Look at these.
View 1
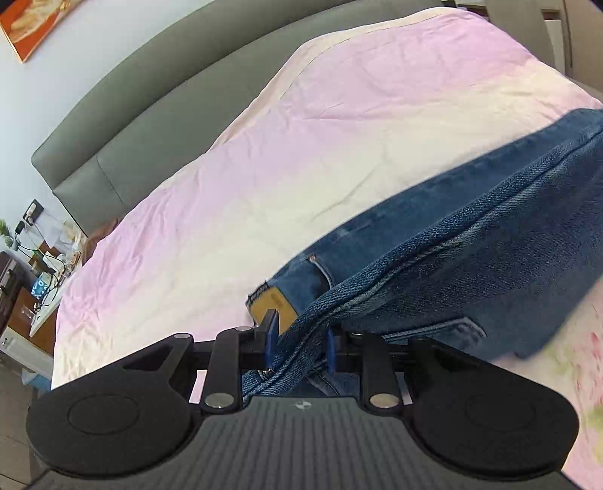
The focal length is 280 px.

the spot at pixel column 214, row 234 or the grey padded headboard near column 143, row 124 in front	The spot at pixel column 214, row 234.
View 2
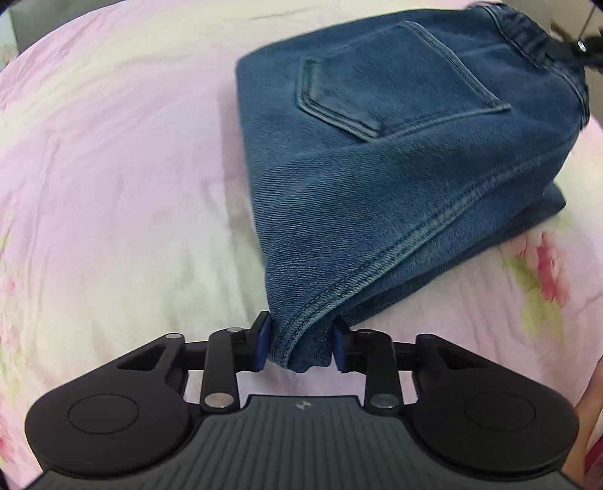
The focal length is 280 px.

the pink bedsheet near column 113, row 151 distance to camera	23 centimeters.
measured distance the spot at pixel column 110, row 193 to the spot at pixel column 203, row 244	12 centimeters.
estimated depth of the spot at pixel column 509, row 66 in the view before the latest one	48 centimeters.
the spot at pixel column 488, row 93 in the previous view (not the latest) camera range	46 centimeters.
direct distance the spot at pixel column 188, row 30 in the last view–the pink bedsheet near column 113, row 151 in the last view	26 centimeters.
